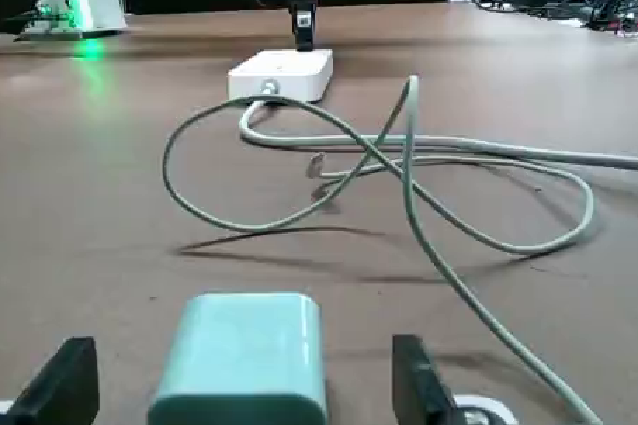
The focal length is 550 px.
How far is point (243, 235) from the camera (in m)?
0.260
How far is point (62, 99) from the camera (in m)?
0.579
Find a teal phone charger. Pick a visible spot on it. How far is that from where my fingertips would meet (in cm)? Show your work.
Where the fingertips would meet: at (248, 343), depth ≈ 15.6 cm
Teal phone charger: at (241, 379), depth ≈ 13.0 cm
Forward = object depth - fingertip depth = 13.0 - 15.6 = -2.6 cm
Right of the fingertips ≈ -0.1 cm
Down from the fingertips ≈ 0.0 cm
Distance = sqrt(forward^2 + right^2 + down^2) = sqrt((-2.6)^2 + (-0.1)^2 + 0.0^2) = 2.6 cm
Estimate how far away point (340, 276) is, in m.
0.222
